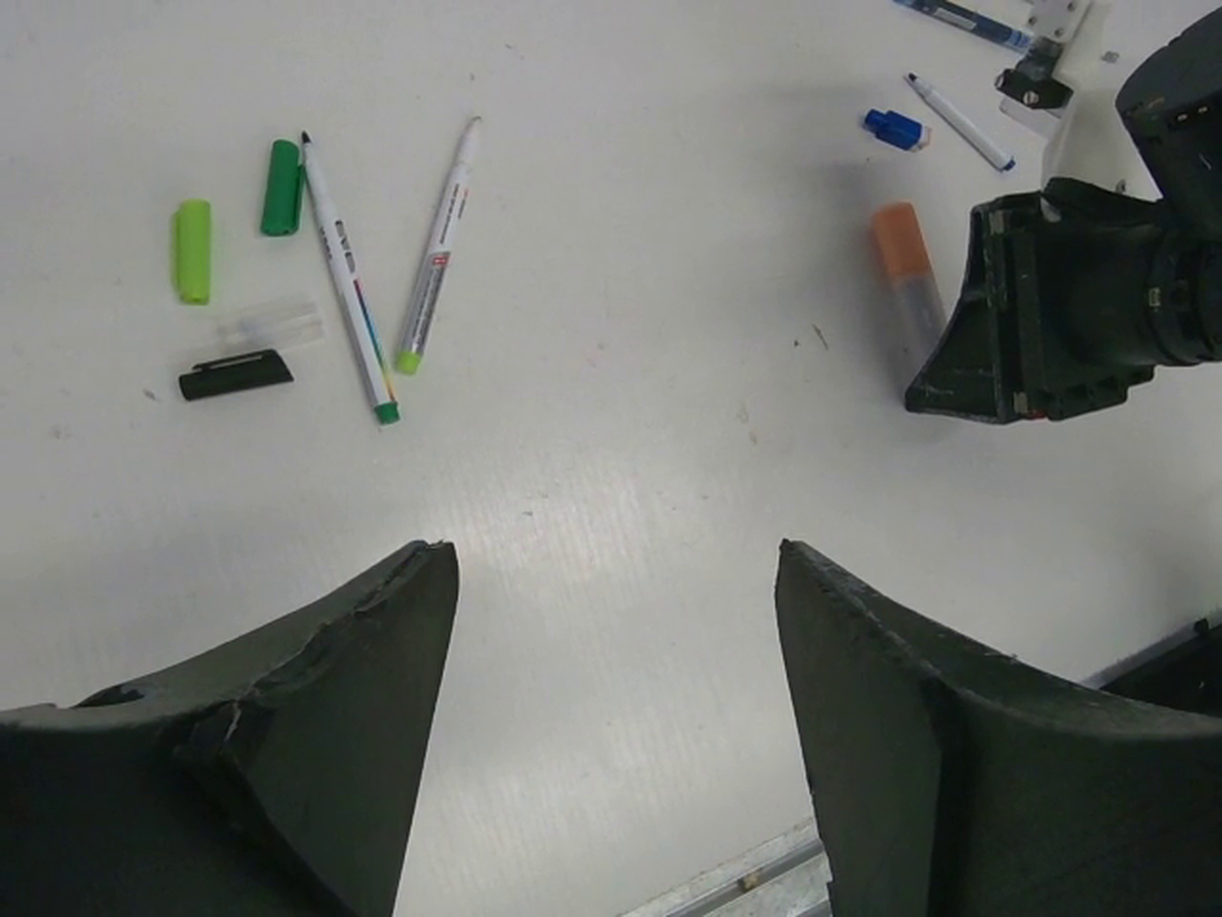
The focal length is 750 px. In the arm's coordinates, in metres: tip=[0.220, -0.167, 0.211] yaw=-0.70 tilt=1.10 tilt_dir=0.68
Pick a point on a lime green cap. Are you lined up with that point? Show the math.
Lime green cap: pixel (193, 220)
Going straight down, the gripper lands at: (462, 583)
Gap right in the image ≈ -0.120 m
Gap up in the image ≈ 0.144 m
Image right, in the arm's axes = (cos(yaw), sin(yaw)) = (cos(-0.70), sin(-0.70)) = (0.765, -0.644)
Image up, in the arm's axes = (-sin(yaw), cos(yaw)) = (0.644, 0.765)
Move = gap right · image right + gap up · image up = -0.120 · (0.765, -0.644) + 0.144 · (0.644, 0.765) = (0.001, 0.187) m
Goal = tip + move = (0.220, -0.167) + (0.001, 0.187) = (0.221, 0.020) m
Length of the move = √(0.001² + 0.187²) = 0.187 m
Lined up (within 0.02 m)? 0.187 ≥ 0.02, so no
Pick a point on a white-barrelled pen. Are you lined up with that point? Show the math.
White-barrelled pen: pixel (936, 100)
Going straight down, the gripper lands at: (462, 583)
Gap right in the image ≈ 0.268 m
Gap up in the image ≈ 0.295 m
Image right, in the arm's axes = (cos(yaw), sin(yaw)) = (cos(-0.70), sin(-0.70)) = (0.765, -0.644)
Image up, in the arm's axes = (-sin(yaw), cos(yaw)) = (0.644, 0.765)
Move = gap right · image right + gap up · image up = 0.268 · (0.765, -0.644) + 0.295 · (0.644, 0.765) = (0.395, 0.053) m
Goal = tip + move = (0.220, -0.167) + (0.395, 0.053) = (0.615, -0.114) m
Length of the move = √(0.395² + 0.053²) = 0.399 m
Lined up (within 0.02 m)? 0.399 ≥ 0.02, so no
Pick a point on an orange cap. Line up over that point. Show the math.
Orange cap: pixel (898, 230)
Going straight down, the gripper lands at: (462, 583)
Gap right in the image ≈ 0.230 m
Gap up in the image ≈ 0.200 m
Image right, in the arm's axes = (cos(yaw), sin(yaw)) = (cos(-0.70), sin(-0.70)) = (0.765, -0.644)
Image up, in the arm's axes = (-sin(yaw), cos(yaw)) = (0.644, 0.765)
Move = gap right · image right + gap up · image up = 0.230 · (0.765, -0.644) + 0.200 · (0.644, 0.765) = (0.305, 0.005) m
Goal = tip + move = (0.220, -0.167) + (0.305, 0.005) = (0.525, -0.162) m
Length of the move = √(0.305² + 0.005²) = 0.305 m
Lined up before the move (within 0.02 m)? 0.305 ≥ 0.02, so no
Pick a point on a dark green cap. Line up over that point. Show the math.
Dark green cap: pixel (287, 176)
Going straight down, the gripper lands at: (462, 583)
Gap right in the image ≈ -0.086 m
Gap up in the image ≈ 0.170 m
Image right, in the arm's axes = (cos(yaw), sin(yaw)) = (cos(-0.70), sin(-0.70)) = (0.765, -0.644)
Image up, in the arm's axes = (-sin(yaw), cos(yaw)) = (0.644, 0.765)
Move = gap right · image right + gap up · image up = -0.086 · (0.765, -0.644) + 0.170 · (0.644, 0.765) = (0.044, 0.185) m
Goal = tip + move = (0.220, -0.167) + (0.044, 0.185) = (0.264, 0.018) m
Length of the move = √(0.044² + 0.185²) = 0.190 m
Lined up before the move (within 0.02 m)? 0.190 ≥ 0.02, so no
